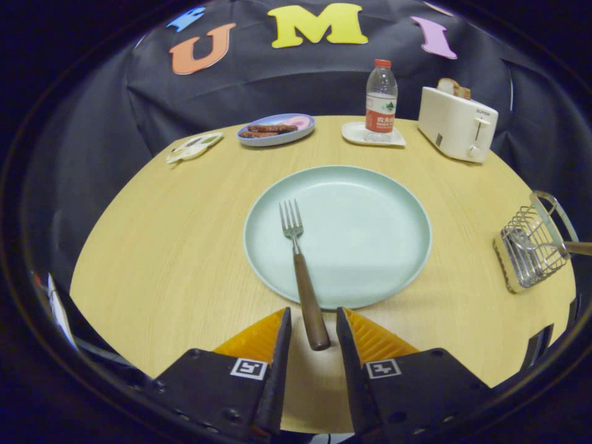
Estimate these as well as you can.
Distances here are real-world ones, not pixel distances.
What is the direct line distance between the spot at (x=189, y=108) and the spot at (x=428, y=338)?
104.3 centimeters

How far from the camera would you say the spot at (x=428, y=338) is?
11.8 centimeters

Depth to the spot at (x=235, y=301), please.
18.1 centimeters

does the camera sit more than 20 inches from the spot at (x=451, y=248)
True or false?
False

